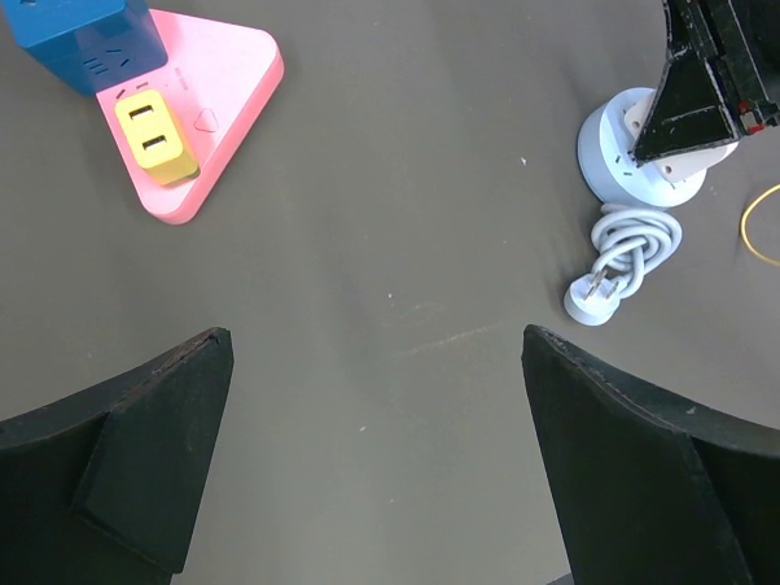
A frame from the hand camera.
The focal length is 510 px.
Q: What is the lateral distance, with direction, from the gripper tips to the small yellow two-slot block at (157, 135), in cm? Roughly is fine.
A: 12 cm to the left.
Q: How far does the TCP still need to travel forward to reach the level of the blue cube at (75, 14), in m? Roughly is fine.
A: 0.18 m.
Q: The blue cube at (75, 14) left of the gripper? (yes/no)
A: Yes.
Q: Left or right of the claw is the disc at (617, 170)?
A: Right.
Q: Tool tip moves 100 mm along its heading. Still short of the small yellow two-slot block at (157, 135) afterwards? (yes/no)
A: Yes.
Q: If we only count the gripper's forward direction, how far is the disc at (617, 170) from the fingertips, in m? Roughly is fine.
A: 0.23 m.
